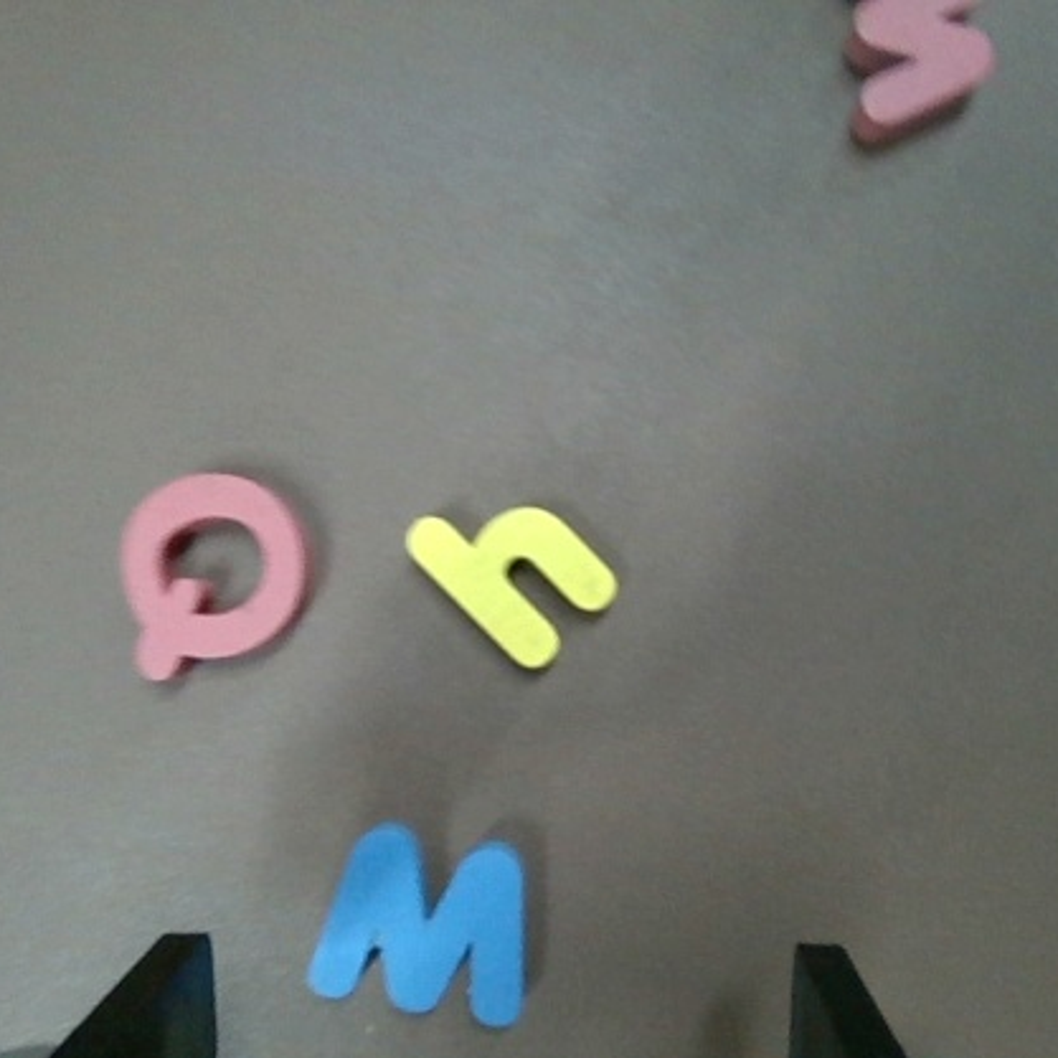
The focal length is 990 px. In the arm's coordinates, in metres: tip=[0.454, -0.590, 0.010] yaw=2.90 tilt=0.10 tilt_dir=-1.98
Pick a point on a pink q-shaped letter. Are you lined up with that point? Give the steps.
Pink q-shaped letter: at (183, 633)
Where the gripper would land: (507, 969)
Error right in the image ≈ -0.055 m
Error up in the image ≈ 0.062 m
Image right, in the arm's axes = (cos(yaw), sin(yaw)) = (cos(2.90), sin(2.90)) = (-0.971, 0.239)
Image up, in the arm's axes = (-sin(yaw), cos(yaw)) = (-0.239, -0.971)
Move = error right × image right + error up × image up = -0.055 × (-0.971, 0.239) + 0.062 × (-0.239, -0.971) = (0.039, -0.073) m
Target = tip + move = (0.454, -0.590) + (0.039, -0.073) = (0.493, -0.663) m
Distance to move = √(0.039² + (-0.073)²) = 0.083 m
Lined up (within 0.02 m)? 0.083 ≥ 0.02, so no
